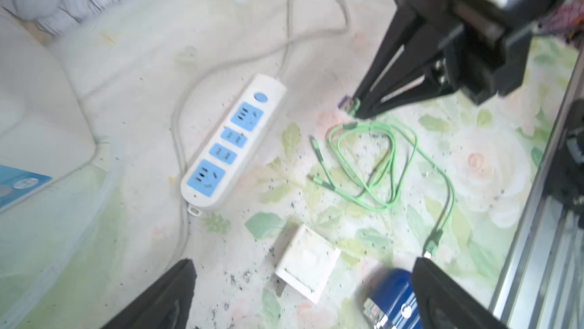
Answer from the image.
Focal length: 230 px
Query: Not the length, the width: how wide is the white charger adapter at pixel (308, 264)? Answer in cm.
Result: 5.5 cm
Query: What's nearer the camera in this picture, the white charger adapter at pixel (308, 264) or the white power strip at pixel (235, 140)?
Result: the white charger adapter
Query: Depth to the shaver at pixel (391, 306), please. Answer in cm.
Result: 23.0 cm
